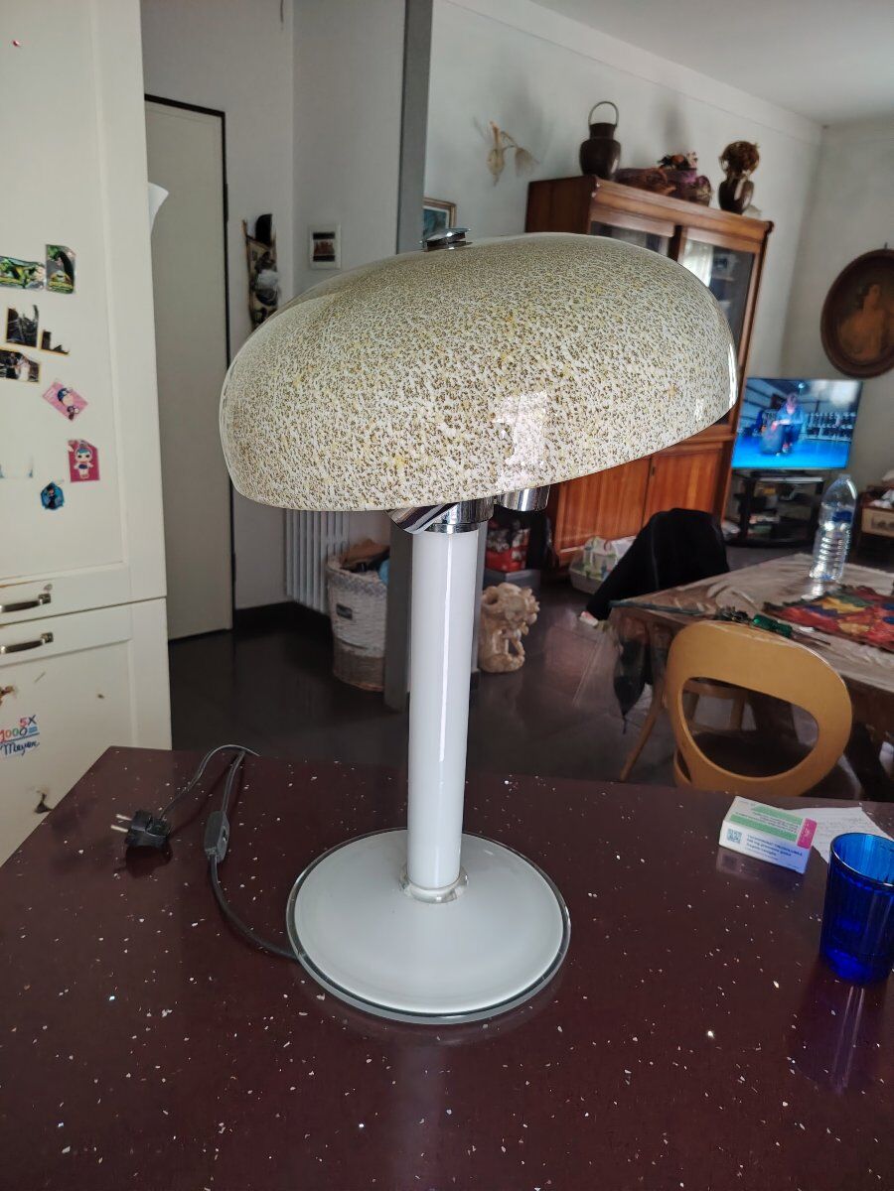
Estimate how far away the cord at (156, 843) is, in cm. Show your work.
Opposite edges: (231, 744), (271, 956)
Real span: about 20.2 cm
Span in pixels = sqrt((271 - 231)^2 + (956 - 744)^2) = 216 px
Focal length: about 830 px
Distance from the camera = focal length * real span / span in pixels = 830 * 20.2 / 216 = 77.6 cm
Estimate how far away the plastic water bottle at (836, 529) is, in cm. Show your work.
Opposite edges: (844, 474), (825, 584)
Real span: about 32.2 cm
Span in pixels = sqrt((844 - 825)^2 + (584 - 474)^2) = 112 px
Distance from the camera = focal length * real span / span in pixels = 830 * 32.2 / 112 = 238.6 cm
